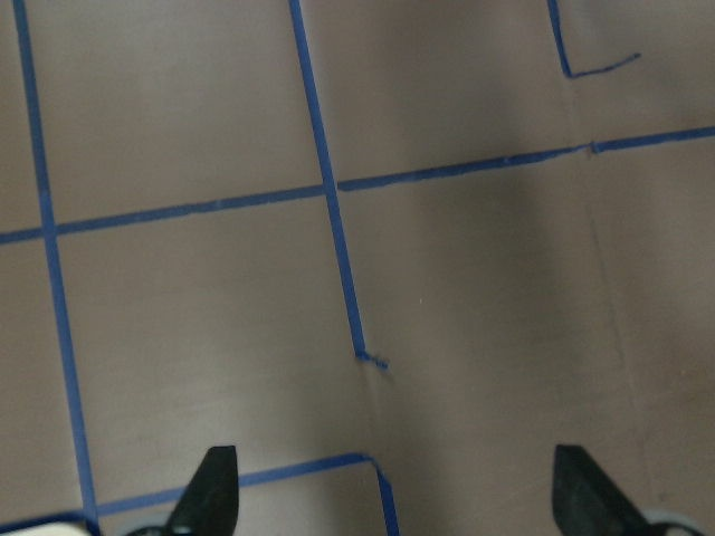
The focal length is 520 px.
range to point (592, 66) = 49.9 cm.
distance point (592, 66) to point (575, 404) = 32.1 cm.
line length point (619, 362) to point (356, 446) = 25.0 cm.
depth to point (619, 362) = 47.2 cm.
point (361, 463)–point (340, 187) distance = 24.2 cm.
